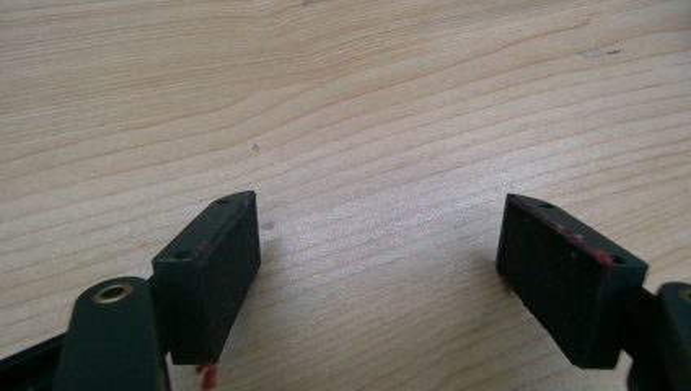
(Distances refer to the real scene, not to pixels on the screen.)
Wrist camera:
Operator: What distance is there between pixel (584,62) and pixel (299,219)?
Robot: Around 0.135m.
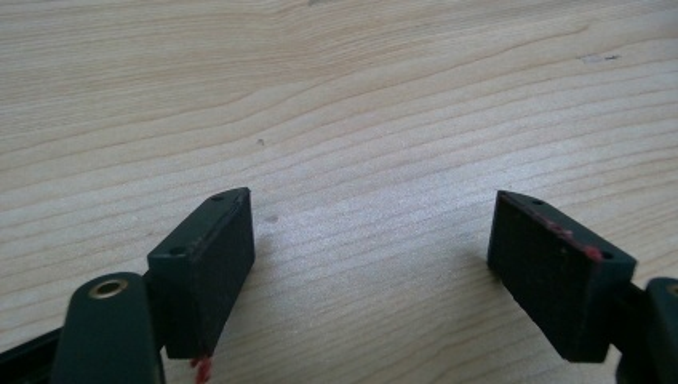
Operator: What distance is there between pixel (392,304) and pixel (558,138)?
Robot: Around 0.090m.
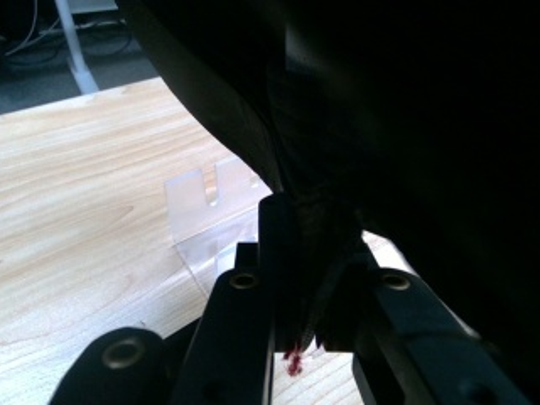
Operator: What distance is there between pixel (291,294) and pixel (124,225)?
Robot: Around 0.235m.
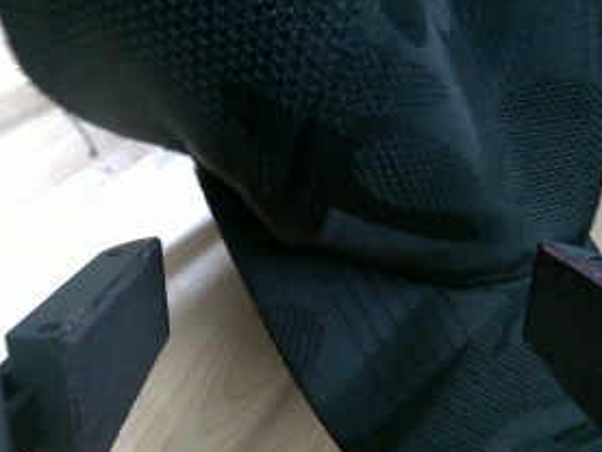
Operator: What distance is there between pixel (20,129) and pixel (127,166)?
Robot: Around 0.046m.
